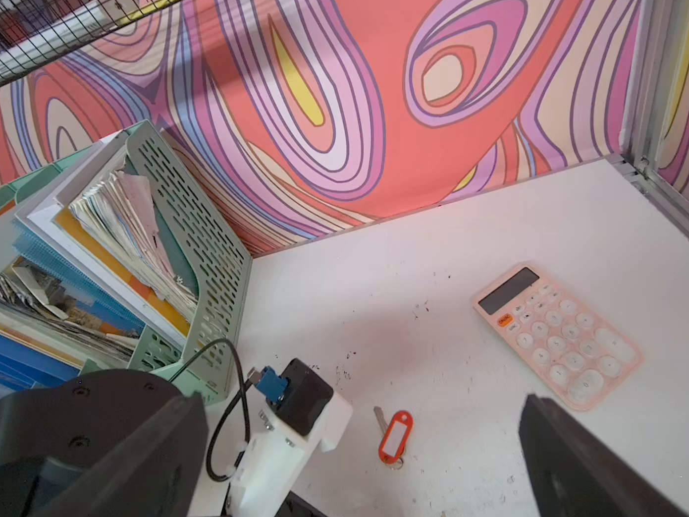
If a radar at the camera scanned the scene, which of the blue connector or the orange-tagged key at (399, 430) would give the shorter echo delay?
the blue connector
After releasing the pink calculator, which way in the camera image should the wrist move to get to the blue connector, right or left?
left
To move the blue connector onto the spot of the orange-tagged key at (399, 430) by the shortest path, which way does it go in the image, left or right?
right
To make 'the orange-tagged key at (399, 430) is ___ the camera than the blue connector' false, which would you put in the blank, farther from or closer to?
closer to
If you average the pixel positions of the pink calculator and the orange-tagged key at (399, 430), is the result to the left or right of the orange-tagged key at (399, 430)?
right
